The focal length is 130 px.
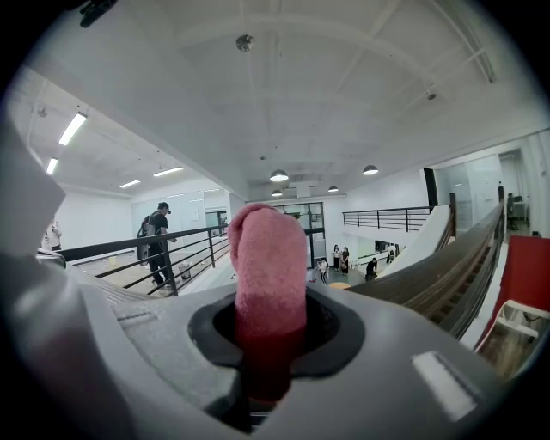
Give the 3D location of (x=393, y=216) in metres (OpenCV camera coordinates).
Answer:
(4.315, 0.015, 3.978)

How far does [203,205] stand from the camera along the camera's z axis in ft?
14.093

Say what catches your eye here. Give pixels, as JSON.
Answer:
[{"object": "cloth", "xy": [268, 266]}, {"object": "handrail", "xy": [430, 270]}]

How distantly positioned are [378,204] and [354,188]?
5.800 ft

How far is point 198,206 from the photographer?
427.4 cm

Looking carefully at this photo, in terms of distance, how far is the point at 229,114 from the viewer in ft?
8.116

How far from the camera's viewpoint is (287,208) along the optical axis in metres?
7.751

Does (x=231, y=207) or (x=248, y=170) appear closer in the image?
(x=231, y=207)

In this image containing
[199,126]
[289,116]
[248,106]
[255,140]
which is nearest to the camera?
[199,126]

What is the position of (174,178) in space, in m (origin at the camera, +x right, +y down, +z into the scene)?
(-4.255, -1.519, 4.303)

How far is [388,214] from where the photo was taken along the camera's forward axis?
4.164 m

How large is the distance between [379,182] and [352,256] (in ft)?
16.484

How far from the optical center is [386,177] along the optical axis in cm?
416.7

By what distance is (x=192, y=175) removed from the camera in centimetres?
443.3

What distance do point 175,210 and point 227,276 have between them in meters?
3.669

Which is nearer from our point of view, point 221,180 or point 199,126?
point 199,126

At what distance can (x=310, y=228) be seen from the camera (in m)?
7.805

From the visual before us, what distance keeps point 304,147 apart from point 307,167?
1.533 m
